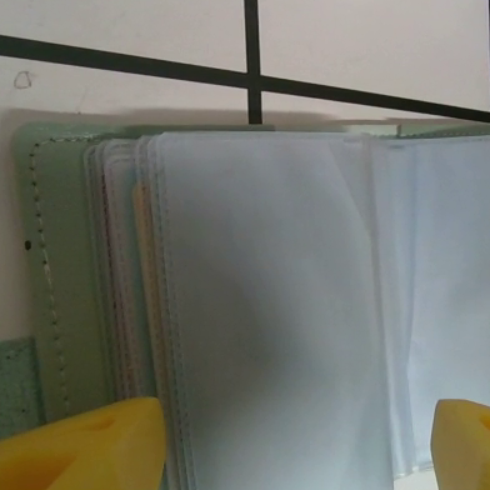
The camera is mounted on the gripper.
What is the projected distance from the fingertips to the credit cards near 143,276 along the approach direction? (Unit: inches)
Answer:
0.6
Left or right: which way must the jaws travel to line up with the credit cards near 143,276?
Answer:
left
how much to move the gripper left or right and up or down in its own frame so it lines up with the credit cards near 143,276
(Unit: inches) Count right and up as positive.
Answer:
-1.2, 0.9
